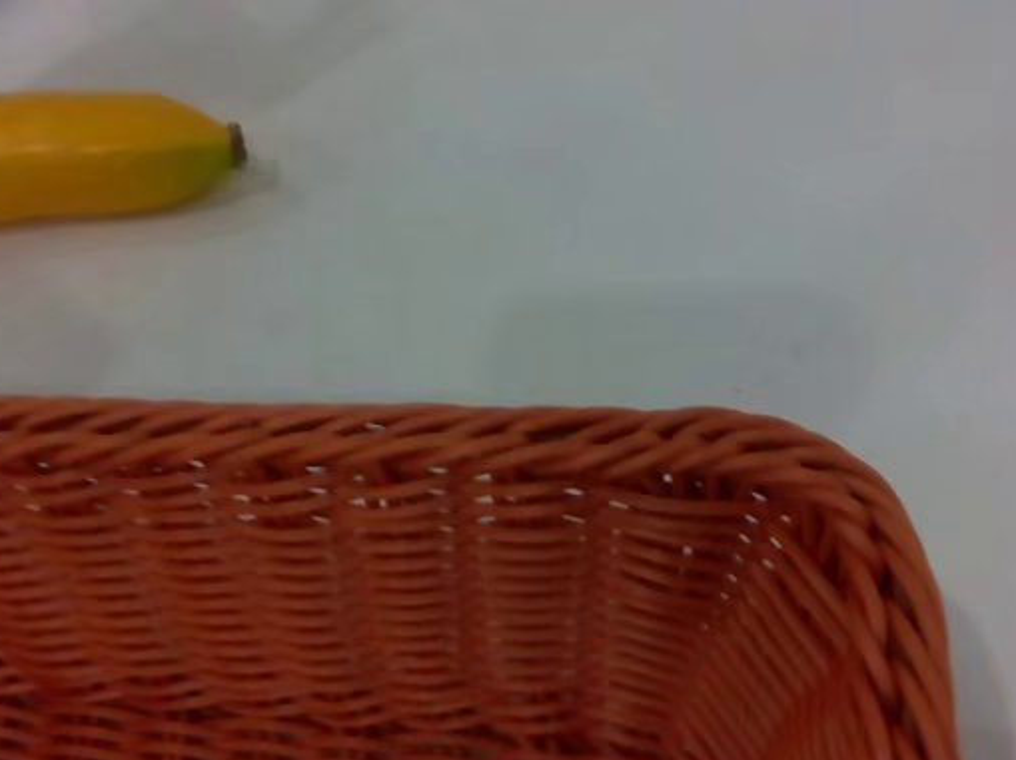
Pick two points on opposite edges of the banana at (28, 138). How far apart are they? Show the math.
True span ~ 3.7 cm
Endpoints: (20, 95), (45, 218)
Span in the image = sqrt((45 - 20)**2 + (218 - 95)**2) = 126 px
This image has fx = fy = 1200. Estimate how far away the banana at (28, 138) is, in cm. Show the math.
Distance from the camera = focal length * true span / span in the image = 1200 * 3.7 / 126 = 35.2 cm
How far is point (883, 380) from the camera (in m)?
0.342
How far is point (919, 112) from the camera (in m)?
0.389
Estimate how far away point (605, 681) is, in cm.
27.0
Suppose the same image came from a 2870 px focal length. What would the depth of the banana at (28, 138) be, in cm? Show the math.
Distance from the camera = focal length * true span / span in the image = 2870 * 3.7 / 126 = 84.3 cm
